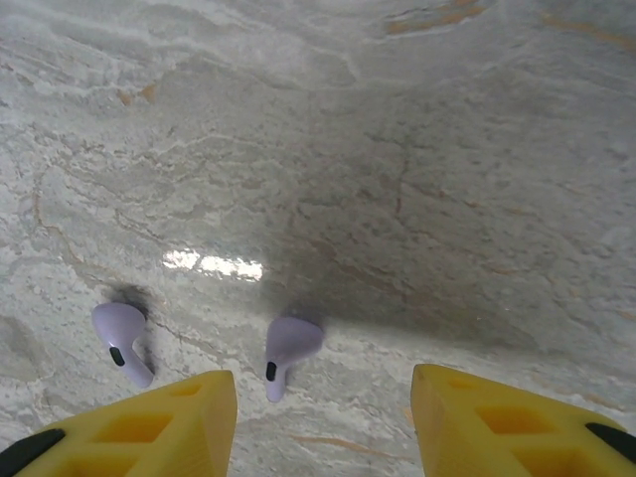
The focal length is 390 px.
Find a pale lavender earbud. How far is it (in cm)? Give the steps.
Location: (117, 322)
Opposite edges: (116, 303), (127, 374)
Size in the image = √((127 − 116)² + (374 − 303)²) = 72 px
True size ≈ 2.3 cm
Depth = focal length × true size / size in the image = 390 × 2.3 / 72 = 12.5 cm
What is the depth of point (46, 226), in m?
0.124
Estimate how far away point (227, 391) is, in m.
0.086
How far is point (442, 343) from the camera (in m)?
0.113
